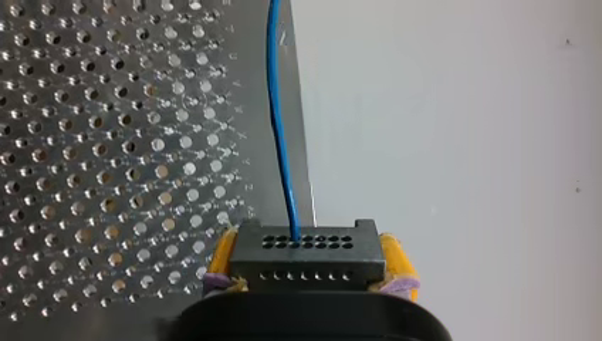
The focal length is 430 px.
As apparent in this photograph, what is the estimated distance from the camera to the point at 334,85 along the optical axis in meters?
0.346

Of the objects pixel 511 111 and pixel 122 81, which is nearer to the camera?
pixel 122 81

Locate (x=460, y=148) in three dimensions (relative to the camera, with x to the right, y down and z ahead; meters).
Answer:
(0.136, -0.029, 0.369)

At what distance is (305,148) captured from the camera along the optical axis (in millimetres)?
341

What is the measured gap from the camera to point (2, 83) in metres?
0.296

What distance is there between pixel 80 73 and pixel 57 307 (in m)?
0.169

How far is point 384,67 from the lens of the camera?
35.3 centimetres

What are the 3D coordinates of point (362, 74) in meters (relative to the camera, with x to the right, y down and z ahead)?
(0.049, -0.088, 0.350)

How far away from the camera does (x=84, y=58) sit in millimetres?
306

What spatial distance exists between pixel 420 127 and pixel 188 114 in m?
0.190

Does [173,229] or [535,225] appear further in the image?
[535,225]

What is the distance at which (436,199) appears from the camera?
14.44 inches

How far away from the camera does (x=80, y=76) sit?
1.004 feet

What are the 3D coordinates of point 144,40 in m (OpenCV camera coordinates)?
(-0.116, -0.104, 0.314)

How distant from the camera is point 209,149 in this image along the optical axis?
1.069 ft

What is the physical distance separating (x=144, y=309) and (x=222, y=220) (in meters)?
0.086

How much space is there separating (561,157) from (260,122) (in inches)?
10.82

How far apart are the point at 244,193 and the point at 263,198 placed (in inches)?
0.58

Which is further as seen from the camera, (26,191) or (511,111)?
(511,111)

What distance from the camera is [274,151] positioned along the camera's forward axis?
1.101 ft

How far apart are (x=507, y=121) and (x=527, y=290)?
6.04 inches
